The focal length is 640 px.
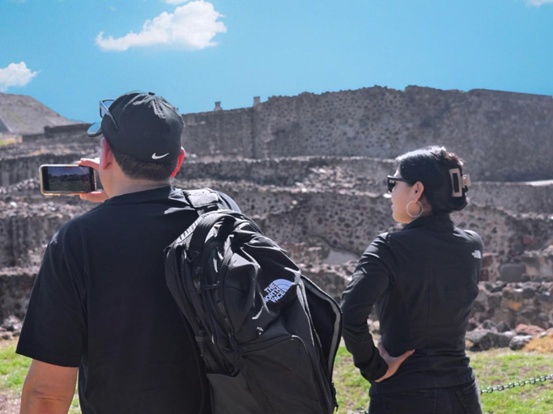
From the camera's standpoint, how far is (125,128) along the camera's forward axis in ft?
6.97

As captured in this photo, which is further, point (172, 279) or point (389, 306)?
point (389, 306)

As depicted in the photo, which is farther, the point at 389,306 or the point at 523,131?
the point at 523,131

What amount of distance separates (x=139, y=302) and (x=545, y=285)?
7319 millimetres

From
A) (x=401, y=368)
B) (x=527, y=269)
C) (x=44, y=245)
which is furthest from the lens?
(x=44, y=245)

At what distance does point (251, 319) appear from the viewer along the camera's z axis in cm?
179

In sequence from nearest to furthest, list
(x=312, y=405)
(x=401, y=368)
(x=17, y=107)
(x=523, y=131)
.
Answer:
(x=312, y=405), (x=401, y=368), (x=523, y=131), (x=17, y=107)

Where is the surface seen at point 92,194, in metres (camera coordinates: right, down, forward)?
(-0.77, -0.05, 2.68)

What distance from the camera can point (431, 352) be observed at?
2738mm

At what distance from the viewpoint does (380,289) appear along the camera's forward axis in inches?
106

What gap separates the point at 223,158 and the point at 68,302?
2035cm

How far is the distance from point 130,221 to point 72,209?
14141 mm

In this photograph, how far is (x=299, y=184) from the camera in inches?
680

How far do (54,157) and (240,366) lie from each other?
2420 centimetres

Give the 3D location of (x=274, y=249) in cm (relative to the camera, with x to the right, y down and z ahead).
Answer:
(-1, 13, 197)

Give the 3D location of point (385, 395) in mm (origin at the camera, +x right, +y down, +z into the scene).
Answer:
(464, 802, 2710)

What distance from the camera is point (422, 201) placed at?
2.97m

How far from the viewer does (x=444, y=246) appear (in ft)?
9.46

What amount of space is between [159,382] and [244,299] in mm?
471

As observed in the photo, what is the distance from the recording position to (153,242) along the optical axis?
207 cm

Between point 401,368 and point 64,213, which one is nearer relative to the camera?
point 401,368

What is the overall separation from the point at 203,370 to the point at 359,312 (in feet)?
2.81

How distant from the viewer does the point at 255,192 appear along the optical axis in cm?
1625
